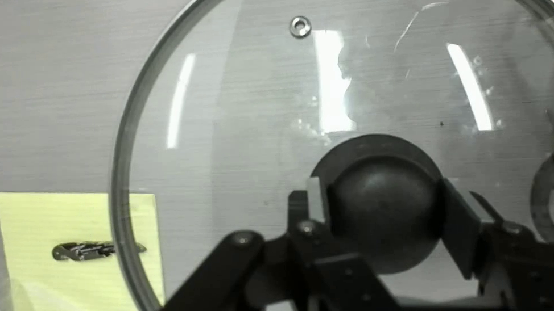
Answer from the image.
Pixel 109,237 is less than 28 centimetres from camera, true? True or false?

false

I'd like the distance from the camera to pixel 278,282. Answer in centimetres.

Estimated at 11.6 centimetres.

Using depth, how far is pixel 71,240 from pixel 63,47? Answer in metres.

Approximately 0.234 metres.

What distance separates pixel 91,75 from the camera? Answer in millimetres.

Depth: 487 millimetres.

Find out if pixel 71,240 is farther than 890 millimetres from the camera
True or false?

false

